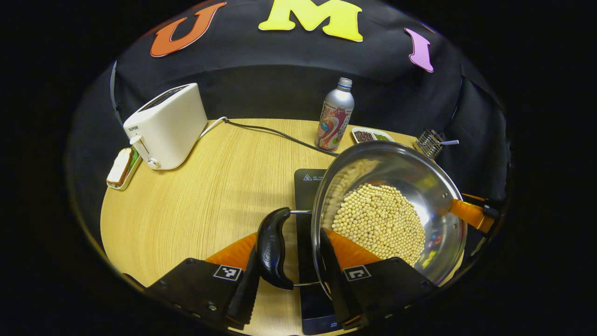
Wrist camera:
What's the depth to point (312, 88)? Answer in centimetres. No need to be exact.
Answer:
Approximately 41 centimetres.
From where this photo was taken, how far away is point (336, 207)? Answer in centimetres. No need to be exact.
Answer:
18 centimetres.
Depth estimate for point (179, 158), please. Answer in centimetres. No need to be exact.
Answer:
Around 25 centimetres.
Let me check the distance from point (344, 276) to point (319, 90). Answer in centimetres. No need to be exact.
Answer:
Best guess: 51 centimetres.
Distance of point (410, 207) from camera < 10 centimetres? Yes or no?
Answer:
no
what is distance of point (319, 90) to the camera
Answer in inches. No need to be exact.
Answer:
16 inches, roughly.
